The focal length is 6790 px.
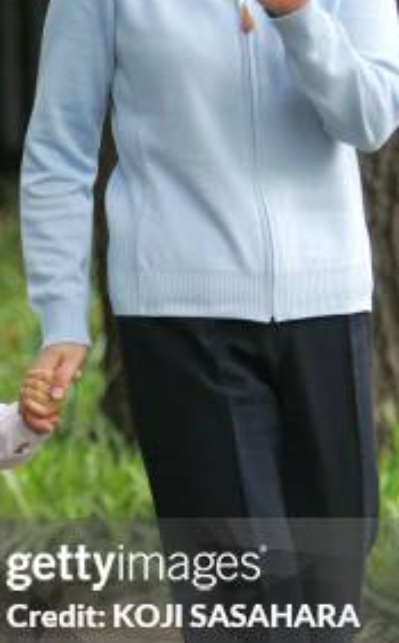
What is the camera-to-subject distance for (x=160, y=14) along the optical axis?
1099 centimetres

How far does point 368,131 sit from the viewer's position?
1076cm

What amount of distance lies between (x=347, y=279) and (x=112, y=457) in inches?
348

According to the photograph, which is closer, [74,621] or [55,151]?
[55,151]

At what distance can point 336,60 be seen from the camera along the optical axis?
1056 cm

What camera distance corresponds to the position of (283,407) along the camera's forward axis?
11.1m

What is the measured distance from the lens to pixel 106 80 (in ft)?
36.8

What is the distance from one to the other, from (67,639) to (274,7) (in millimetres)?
7071

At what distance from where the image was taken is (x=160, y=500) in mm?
11100

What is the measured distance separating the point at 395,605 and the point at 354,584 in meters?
5.90

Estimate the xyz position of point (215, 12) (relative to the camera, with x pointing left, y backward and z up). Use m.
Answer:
(-0.03, -10.96, 0.50)

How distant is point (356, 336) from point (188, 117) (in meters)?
0.50

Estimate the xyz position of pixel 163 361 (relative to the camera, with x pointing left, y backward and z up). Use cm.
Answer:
(6, -1102, -6)

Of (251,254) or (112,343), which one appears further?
(112,343)

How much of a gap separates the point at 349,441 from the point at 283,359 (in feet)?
0.64

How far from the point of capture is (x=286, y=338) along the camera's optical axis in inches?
431

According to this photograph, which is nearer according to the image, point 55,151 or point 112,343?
point 55,151

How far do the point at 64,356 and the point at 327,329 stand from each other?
0.44m

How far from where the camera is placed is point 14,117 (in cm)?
4093

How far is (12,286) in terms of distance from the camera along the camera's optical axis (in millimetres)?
29134

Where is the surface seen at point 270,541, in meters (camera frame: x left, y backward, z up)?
(-0.11, -10.89, -0.35)
